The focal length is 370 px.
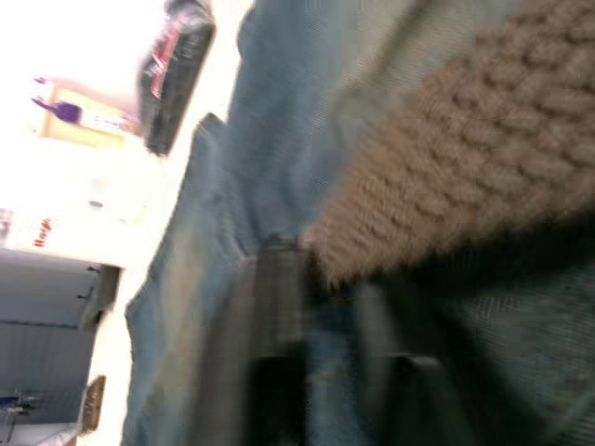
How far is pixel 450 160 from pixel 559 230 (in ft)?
0.076

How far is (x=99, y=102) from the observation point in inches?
23.51

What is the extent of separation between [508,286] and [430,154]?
0.033 meters

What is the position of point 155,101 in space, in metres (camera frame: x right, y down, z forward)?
(-0.198, -0.166, 0.508)

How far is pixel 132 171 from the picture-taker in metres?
0.578

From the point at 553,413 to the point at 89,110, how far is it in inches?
26.68

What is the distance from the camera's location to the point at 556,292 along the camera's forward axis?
0.231 ft

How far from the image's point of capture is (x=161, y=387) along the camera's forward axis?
0.269 m

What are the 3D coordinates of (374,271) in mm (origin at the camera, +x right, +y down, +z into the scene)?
(15, 10, 71)

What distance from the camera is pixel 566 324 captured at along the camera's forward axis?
0.225 ft

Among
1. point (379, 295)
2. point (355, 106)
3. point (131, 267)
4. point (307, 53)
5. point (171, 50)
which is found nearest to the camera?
point (379, 295)

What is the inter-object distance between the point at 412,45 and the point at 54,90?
2.095 feet

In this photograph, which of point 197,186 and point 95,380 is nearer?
point 197,186

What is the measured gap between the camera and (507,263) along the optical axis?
0.231 ft

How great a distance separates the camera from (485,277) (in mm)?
73

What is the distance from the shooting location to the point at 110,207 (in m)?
0.649

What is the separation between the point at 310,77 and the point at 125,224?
1.970 ft

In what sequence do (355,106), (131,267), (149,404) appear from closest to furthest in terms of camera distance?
(355,106)
(149,404)
(131,267)

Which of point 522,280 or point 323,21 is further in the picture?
point 323,21

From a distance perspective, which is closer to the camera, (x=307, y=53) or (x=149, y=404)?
(x=307, y=53)

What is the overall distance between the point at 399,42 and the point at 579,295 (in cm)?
8.1

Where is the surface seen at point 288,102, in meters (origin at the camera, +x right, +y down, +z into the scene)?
(-0.004, -0.052, 0.162)

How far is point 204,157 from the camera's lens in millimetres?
303
